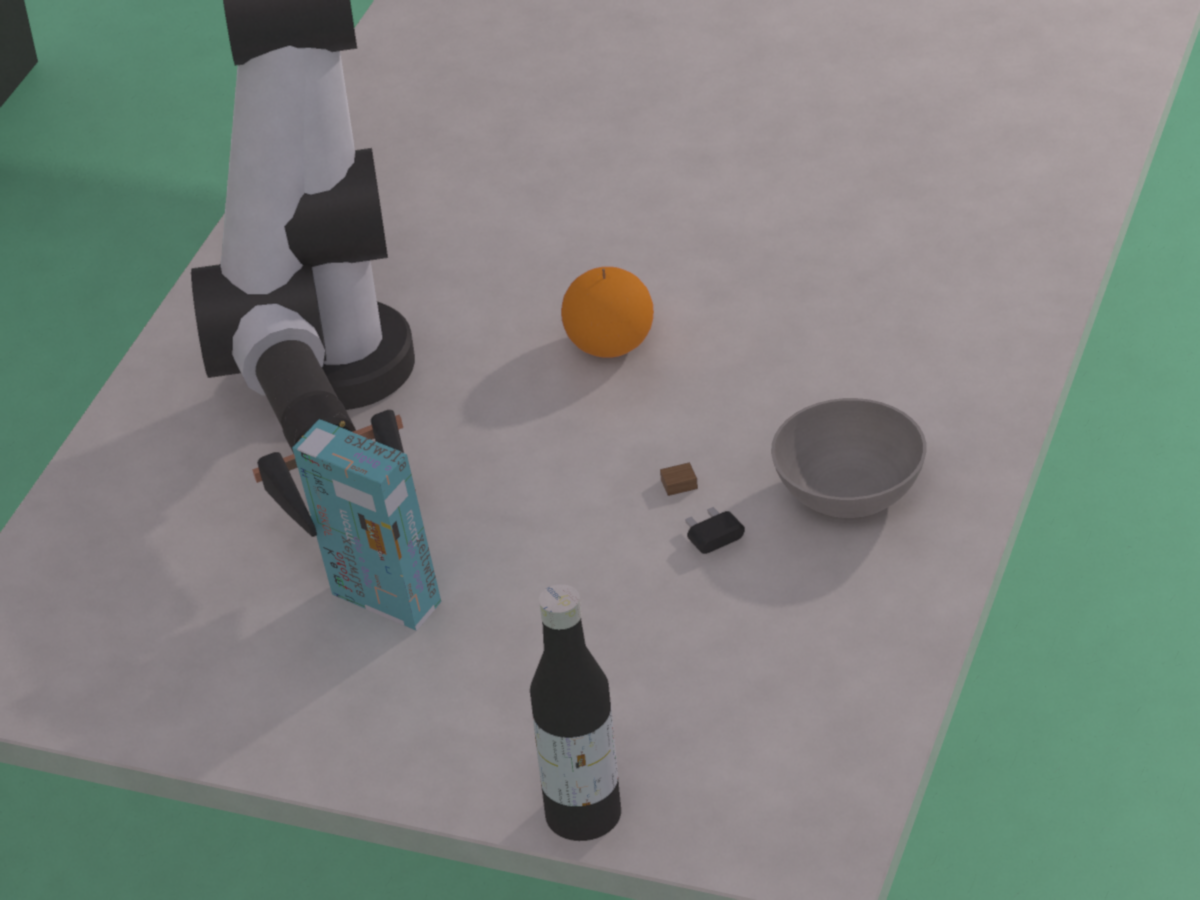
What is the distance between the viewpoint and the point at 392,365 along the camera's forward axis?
286.2 centimetres

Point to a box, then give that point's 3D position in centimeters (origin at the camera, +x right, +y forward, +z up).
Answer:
(368, 523), at (-18.8, 257.1, -6.0)

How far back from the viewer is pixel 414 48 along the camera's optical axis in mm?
3308

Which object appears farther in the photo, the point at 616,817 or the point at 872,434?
the point at 872,434

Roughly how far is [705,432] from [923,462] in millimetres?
221

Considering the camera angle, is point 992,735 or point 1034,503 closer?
point 992,735

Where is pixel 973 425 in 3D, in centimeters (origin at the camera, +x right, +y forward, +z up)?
(32.9, 279.1, 2.2)

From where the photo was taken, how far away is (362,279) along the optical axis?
2.822m

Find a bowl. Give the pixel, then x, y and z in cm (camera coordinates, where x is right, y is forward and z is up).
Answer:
(849, 456), at (21.7, 276.0, -0.6)

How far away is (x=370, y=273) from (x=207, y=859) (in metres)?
1.015

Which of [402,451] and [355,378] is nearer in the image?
[402,451]

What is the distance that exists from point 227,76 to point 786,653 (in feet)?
7.990

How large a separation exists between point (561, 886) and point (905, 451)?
38.65 inches

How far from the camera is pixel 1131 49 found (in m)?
3.211

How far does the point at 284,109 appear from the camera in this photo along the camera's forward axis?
8.887 feet

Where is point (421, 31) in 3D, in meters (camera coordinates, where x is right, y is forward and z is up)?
(-0.187, 3.331, 0.439)

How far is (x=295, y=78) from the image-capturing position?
270.3 centimetres

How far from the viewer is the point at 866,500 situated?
2656 mm

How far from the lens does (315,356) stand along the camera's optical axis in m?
2.753
